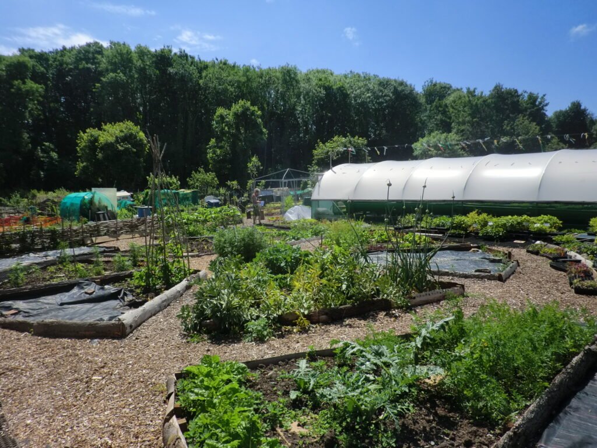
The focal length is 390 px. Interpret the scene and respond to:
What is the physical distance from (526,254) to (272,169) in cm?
3084

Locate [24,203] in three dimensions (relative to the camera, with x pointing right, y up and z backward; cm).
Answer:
(-1355, 102, -1944)

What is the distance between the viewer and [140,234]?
13.6 meters

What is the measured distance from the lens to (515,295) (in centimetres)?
578

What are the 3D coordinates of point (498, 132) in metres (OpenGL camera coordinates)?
(21.43, 9.76, -42.03)

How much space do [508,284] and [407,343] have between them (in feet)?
12.8

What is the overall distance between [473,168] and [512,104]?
39901mm

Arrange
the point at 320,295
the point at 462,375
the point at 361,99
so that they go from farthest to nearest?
1. the point at 361,99
2. the point at 320,295
3. the point at 462,375

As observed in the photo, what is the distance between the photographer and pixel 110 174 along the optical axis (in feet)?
88.3

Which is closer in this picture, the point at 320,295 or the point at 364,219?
the point at 320,295

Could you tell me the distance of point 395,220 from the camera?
14.9 m

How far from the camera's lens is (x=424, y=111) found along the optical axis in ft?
161

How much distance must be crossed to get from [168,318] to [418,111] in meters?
44.4

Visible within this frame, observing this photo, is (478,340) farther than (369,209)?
No

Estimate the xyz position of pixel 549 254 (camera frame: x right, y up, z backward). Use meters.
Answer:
(5.18, -0.63, -8.11)

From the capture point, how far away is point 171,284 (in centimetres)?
631

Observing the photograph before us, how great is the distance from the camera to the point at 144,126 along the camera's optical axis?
3644cm

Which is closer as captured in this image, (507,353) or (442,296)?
(507,353)

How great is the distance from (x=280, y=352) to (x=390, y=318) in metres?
1.60

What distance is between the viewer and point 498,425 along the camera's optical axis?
8.65ft

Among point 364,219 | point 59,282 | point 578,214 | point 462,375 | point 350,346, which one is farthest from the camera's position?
point 364,219

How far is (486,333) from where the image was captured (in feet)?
10.3

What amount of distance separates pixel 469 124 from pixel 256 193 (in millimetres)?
32842
